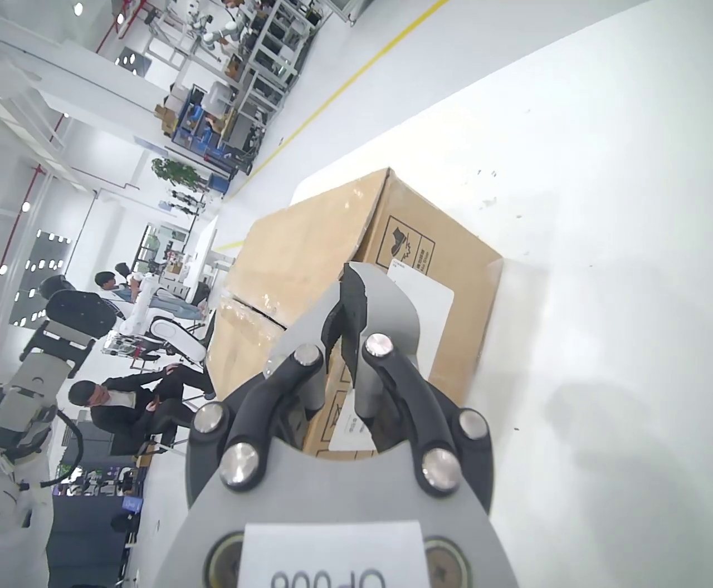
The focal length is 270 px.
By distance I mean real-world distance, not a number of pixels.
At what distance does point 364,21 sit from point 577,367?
3.76m

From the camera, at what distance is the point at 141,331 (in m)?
1.80

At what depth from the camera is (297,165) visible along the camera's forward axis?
9.475 ft

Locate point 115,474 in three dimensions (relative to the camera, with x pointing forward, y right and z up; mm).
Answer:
(3841, -3638, -2989)

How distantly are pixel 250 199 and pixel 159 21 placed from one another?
3.41m

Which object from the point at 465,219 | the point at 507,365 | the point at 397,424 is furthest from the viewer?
the point at 465,219

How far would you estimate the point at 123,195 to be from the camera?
18.672 feet

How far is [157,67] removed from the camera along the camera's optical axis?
452.1 cm

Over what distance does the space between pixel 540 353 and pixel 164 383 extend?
2.54 meters

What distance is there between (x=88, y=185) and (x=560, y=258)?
795.9 centimetres

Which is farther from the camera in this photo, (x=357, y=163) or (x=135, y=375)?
(x=135, y=375)

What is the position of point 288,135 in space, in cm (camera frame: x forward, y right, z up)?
(359.3, -81.1, 203.2)

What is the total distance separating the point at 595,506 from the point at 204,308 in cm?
475.4

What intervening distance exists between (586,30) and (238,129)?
5.38 metres

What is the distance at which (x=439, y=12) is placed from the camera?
1596 millimetres

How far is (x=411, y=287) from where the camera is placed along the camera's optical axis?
7.19 inches

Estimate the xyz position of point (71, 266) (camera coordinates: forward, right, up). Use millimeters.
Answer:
(5411, -5974, 368)

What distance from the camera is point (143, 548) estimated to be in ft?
10.37

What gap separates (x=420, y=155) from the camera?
0.40m

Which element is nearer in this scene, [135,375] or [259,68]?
[135,375]

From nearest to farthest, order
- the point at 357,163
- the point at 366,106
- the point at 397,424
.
1. the point at 397,424
2. the point at 357,163
3. the point at 366,106

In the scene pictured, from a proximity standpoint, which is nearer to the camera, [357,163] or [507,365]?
[507,365]

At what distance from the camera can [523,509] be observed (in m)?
0.18
